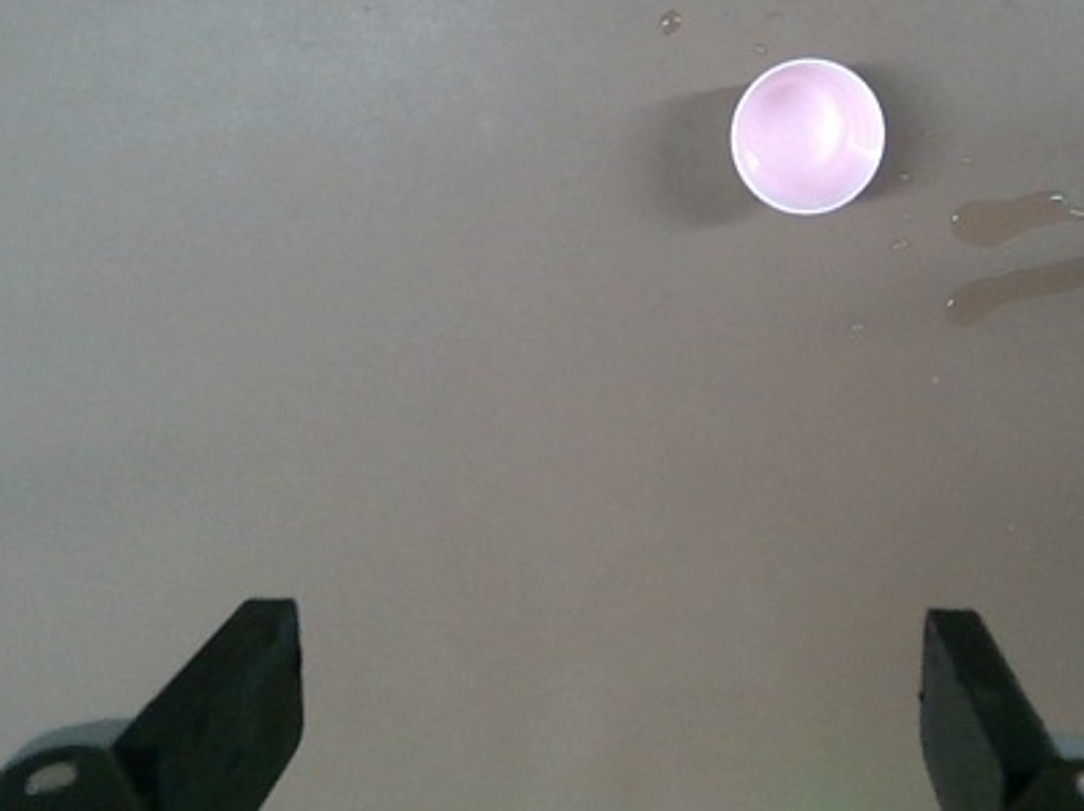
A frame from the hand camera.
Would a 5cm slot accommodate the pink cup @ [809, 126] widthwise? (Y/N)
N

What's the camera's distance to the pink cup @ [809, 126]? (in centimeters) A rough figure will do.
59cm

